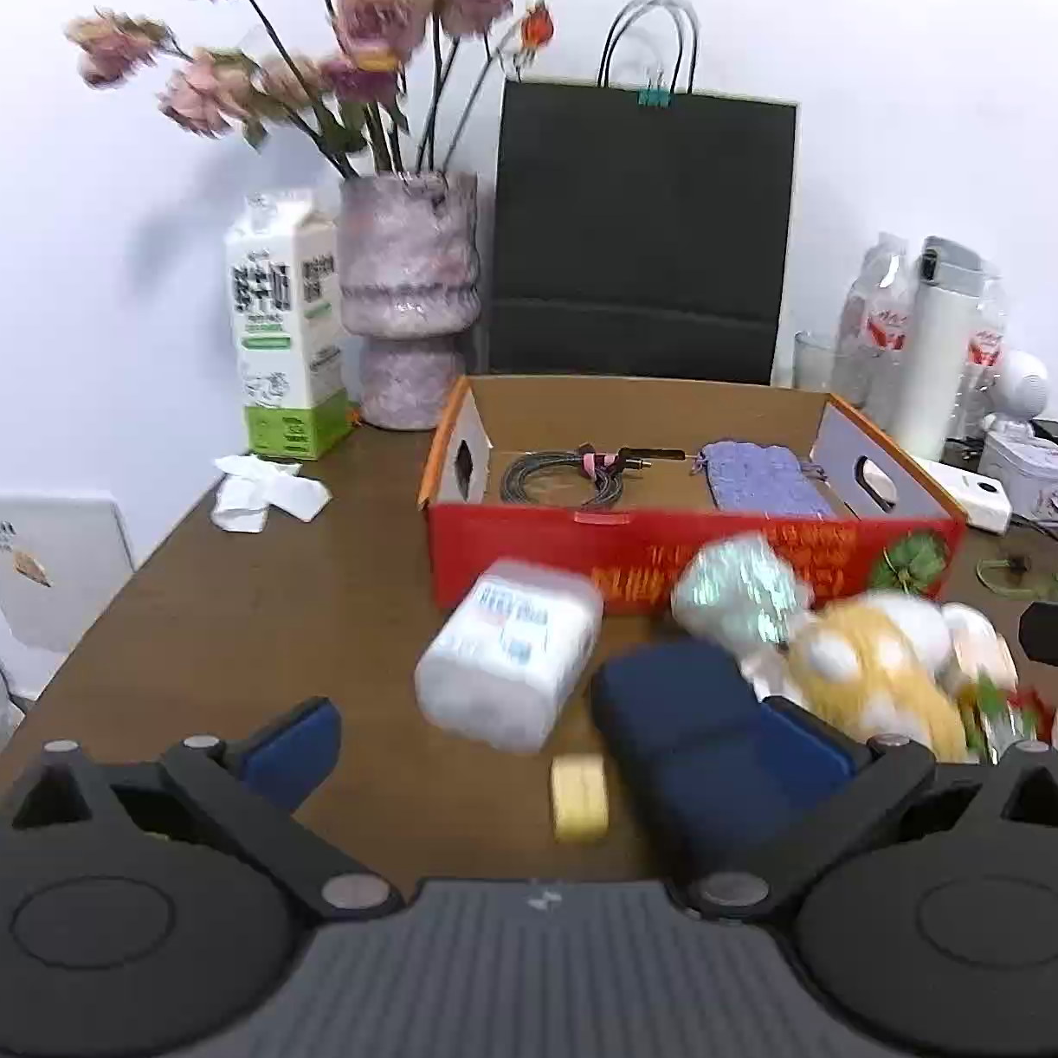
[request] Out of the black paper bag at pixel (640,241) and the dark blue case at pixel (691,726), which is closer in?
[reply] the dark blue case
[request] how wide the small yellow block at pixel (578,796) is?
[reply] about 23 mm
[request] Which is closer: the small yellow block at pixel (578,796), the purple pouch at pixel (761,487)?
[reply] the small yellow block
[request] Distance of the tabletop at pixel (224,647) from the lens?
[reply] about 329 mm
